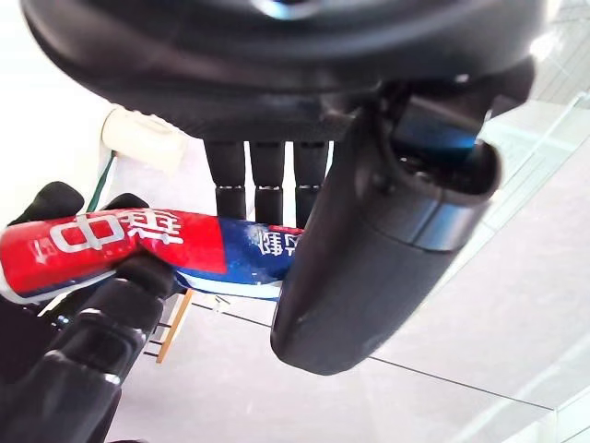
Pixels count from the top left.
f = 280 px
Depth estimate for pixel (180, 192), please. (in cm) Maybe 58.3 cm.
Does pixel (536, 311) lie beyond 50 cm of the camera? Yes
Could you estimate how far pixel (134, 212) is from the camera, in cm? 11.5 cm or so.
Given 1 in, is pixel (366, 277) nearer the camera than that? No
